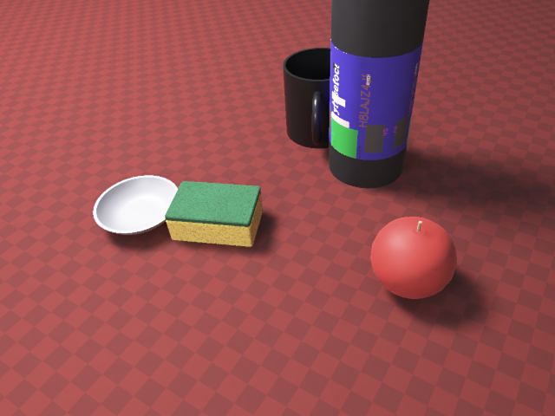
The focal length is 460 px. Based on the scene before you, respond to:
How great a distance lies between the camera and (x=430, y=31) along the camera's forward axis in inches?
32.28

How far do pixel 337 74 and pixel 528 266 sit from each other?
0.255 m

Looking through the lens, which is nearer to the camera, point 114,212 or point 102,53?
point 114,212

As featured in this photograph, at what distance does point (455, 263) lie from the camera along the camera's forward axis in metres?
0.382

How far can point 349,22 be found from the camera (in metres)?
0.407

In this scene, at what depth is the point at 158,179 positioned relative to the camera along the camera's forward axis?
525mm

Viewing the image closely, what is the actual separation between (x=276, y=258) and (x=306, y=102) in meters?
0.199

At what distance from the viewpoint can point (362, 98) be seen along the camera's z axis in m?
0.447

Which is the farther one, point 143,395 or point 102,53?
point 102,53

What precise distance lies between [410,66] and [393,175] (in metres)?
0.130

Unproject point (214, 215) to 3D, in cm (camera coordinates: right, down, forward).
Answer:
(-6.2, 0.7, 45.2)

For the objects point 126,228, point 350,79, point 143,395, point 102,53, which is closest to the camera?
point 143,395

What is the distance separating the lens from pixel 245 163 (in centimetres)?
57.0

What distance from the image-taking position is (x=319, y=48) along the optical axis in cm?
58.2

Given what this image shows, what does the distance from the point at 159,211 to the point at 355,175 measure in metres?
0.221

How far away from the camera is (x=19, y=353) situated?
39.3 centimetres

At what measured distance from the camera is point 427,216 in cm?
48.3

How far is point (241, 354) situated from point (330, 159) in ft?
0.830

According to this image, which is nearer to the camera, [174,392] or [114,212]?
[174,392]

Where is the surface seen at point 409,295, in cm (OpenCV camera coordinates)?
(11.0, 7.4, 38.5)

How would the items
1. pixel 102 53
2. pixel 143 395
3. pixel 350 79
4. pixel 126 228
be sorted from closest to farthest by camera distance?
1. pixel 143 395
2. pixel 350 79
3. pixel 126 228
4. pixel 102 53

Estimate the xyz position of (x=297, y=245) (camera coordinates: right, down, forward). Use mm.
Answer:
(20, 38, 464)

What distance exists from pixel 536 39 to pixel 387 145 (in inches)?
18.94
